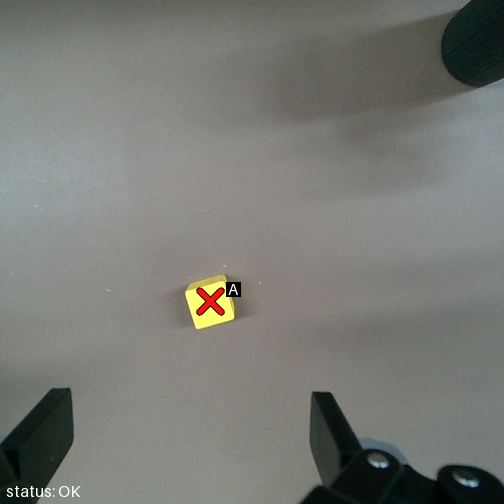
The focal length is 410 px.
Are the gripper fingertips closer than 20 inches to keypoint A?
yes
